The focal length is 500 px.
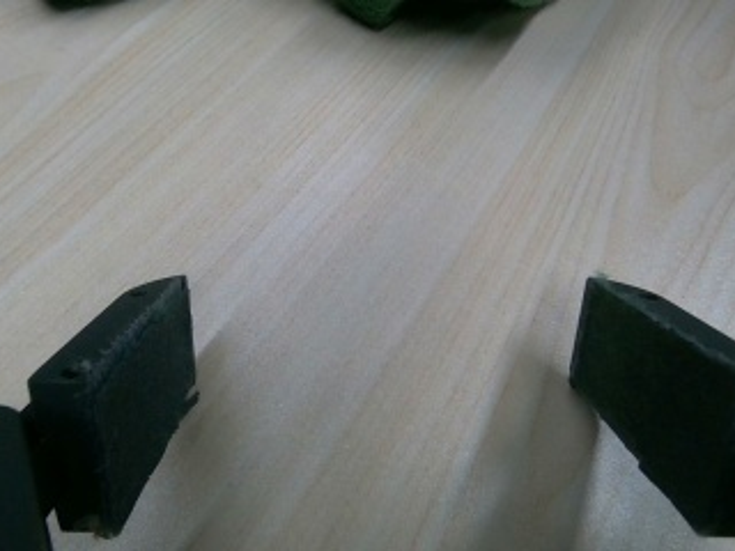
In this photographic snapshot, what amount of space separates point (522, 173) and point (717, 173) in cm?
5.2

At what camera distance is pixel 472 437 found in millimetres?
100

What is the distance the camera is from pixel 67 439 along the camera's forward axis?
2.30 inches

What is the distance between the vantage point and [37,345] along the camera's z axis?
0.338ft

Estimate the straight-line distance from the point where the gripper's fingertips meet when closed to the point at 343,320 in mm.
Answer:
10

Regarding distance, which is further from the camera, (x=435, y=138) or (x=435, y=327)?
(x=435, y=138)

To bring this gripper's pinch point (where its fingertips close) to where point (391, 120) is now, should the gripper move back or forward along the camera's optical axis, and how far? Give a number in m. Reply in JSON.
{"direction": "forward", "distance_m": 0.025}

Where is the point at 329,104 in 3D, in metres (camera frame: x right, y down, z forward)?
(-0.011, -0.048, 0.141)

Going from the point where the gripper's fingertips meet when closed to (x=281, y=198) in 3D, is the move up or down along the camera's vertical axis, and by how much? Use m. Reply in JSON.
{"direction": "up", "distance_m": 0.027}

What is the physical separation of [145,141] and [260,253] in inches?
1.92

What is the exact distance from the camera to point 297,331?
4.26 inches

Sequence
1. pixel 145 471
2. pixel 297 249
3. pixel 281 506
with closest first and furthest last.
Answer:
1. pixel 145 471
2. pixel 281 506
3. pixel 297 249

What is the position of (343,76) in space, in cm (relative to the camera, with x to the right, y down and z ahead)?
(-0.7, -5.9, 14.6)

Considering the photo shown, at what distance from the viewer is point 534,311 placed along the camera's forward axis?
113mm

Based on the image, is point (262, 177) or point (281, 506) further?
point (262, 177)

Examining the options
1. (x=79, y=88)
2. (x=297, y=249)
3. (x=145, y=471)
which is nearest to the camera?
(x=145, y=471)

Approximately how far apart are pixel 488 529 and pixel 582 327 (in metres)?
0.041

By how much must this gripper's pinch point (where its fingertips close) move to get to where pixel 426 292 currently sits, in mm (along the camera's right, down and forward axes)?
(10, -4, 0)

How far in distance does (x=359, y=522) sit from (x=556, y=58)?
0.463ft

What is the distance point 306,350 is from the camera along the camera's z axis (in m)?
0.106

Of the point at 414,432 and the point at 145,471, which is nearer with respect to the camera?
the point at 145,471

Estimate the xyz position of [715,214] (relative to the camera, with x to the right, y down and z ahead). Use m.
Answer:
(0.087, -0.015, 0.129)

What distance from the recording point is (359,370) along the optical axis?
105 mm

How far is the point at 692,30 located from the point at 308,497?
0.180 meters

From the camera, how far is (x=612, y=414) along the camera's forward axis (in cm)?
8.3

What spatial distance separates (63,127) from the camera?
132 millimetres
